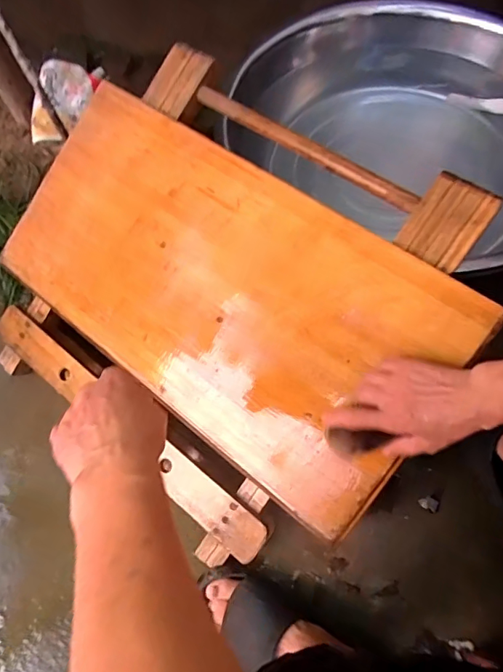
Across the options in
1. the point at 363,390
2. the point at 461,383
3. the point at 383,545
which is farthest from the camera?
the point at 383,545

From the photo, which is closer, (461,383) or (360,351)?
(461,383)

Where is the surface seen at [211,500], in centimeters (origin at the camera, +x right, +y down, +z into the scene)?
(-5.2, 21.6, 61.2)

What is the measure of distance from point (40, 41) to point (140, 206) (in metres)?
1.058

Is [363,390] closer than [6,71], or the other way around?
[363,390]

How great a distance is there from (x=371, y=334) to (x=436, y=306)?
80 millimetres

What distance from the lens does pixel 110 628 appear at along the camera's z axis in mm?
192

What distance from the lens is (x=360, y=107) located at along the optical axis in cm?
93.4

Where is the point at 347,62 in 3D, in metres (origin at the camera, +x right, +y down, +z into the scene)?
(0.193, -0.551, 0.941)

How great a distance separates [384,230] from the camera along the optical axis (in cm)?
83.7

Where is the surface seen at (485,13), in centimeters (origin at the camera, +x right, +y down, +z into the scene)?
(42.7, -58.8, 85.3)

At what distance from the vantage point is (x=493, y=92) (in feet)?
2.916

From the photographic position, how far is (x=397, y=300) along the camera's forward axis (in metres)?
0.564

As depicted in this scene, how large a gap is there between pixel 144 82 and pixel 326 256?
749mm

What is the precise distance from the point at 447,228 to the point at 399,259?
0.214 ft

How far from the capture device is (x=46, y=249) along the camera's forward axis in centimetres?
73.0

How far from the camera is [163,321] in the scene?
0.652 metres

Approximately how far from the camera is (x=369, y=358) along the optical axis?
0.563 meters

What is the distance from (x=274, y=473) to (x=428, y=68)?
2.814 ft

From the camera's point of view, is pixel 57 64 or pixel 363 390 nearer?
pixel 363 390

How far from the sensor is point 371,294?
0.574 m

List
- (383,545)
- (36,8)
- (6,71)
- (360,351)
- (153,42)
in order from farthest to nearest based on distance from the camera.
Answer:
(153,42)
(36,8)
(6,71)
(383,545)
(360,351)

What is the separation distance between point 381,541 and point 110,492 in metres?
0.513
